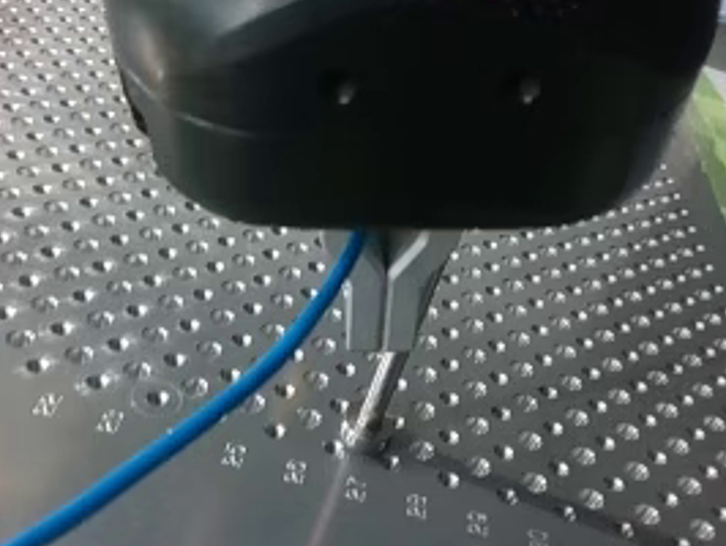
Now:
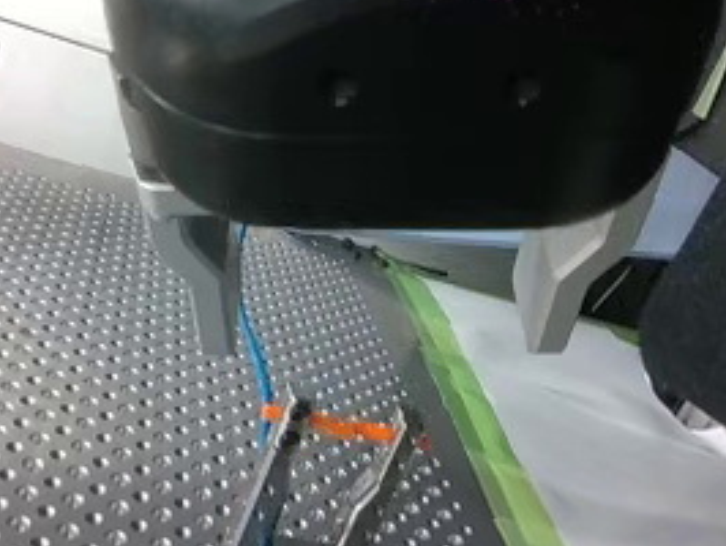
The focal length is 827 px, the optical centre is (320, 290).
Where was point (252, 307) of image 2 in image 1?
hidden
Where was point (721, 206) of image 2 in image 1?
out of view
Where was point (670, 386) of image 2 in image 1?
out of view
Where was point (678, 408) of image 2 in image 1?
out of view
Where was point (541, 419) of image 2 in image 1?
out of view
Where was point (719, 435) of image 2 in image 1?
out of view
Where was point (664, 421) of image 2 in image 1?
out of view
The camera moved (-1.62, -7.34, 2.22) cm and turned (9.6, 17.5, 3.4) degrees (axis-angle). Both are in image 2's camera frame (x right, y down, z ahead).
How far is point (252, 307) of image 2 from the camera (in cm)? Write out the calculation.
Match in image 1: hidden, so can't triangulate
Depth by eye: about 63.0 cm
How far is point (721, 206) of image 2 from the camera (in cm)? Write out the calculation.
Match in image 1: out of view, so can't triangulate
Depth by eye: about 84.0 cm
